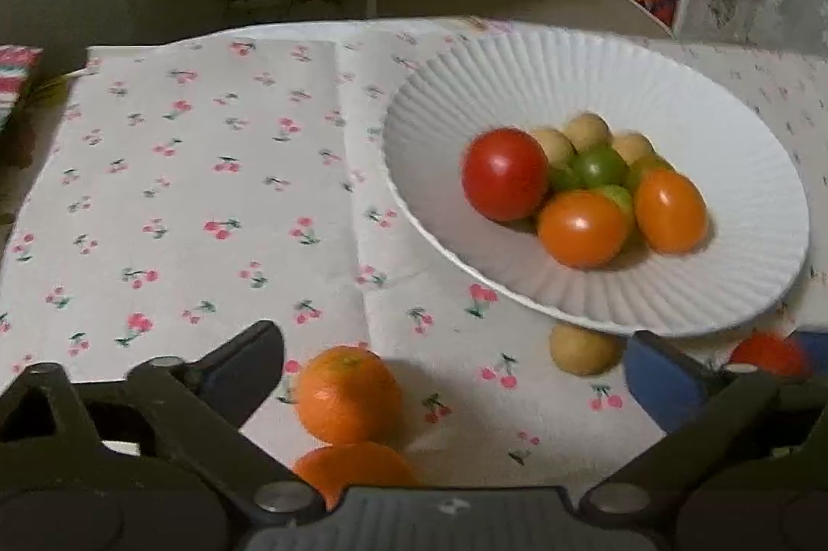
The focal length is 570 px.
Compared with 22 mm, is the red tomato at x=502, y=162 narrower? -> no
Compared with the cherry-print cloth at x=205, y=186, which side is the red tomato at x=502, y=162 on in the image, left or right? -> right
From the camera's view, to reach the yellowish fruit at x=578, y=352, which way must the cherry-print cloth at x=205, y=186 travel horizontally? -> right
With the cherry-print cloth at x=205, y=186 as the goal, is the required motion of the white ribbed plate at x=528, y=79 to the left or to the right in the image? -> left
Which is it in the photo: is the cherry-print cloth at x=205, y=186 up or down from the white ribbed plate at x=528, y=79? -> down
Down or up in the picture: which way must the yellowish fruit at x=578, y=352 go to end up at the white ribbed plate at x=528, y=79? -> up
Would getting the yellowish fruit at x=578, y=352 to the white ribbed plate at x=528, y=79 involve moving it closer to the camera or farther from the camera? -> farther
